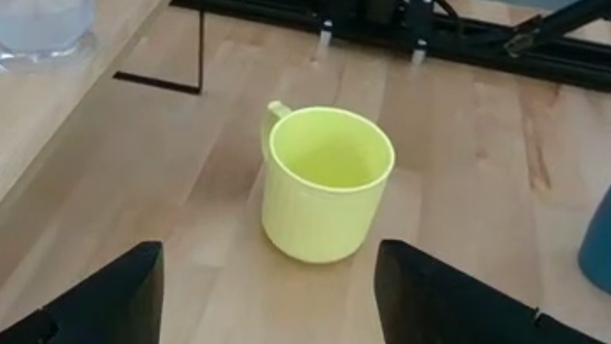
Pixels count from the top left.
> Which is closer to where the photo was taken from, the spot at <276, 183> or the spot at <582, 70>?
the spot at <276, 183>
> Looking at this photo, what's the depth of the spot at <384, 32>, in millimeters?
about 676 mm
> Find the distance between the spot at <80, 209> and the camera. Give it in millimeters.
about 439 mm
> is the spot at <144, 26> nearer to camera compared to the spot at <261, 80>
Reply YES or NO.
YES
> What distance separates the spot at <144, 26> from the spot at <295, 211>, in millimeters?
about 168 mm
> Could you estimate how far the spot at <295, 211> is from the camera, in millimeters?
about 393 mm
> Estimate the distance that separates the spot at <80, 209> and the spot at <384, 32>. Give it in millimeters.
about 410 mm
